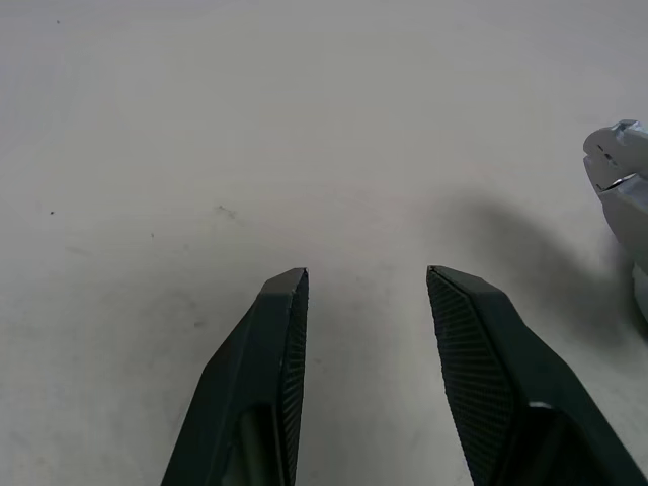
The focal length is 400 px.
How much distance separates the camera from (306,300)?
0.10m

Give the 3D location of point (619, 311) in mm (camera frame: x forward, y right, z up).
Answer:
(171, 129, -30)

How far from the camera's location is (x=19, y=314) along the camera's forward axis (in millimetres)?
133

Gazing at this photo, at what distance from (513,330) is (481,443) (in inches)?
0.84

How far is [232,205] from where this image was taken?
0.18 metres

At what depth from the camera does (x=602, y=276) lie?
181 mm

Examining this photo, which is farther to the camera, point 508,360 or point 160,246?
point 160,246

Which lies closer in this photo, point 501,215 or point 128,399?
point 128,399

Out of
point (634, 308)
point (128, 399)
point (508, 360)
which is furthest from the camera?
point (634, 308)

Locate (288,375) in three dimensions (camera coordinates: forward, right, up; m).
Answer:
(0.066, -0.006, -0.022)

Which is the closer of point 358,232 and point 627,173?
point 627,173

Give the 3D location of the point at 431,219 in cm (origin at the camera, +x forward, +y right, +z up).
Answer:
(18.7, 5.1, 1.1)

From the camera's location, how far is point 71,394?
11.9 cm

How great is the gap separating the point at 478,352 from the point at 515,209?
15.1 centimetres

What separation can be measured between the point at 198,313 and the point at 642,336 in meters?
0.18

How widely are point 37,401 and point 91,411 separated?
0.67 inches

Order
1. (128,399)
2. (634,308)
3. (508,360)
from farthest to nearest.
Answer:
1. (634,308)
2. (128,399)
3. (508,360)

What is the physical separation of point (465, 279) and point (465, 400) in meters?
0.03

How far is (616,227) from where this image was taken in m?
0.14

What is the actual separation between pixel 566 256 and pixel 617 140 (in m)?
0.08

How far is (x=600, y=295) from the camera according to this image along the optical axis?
0.17 metres

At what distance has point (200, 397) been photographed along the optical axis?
0.06 m

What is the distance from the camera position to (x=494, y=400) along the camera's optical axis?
65 mm
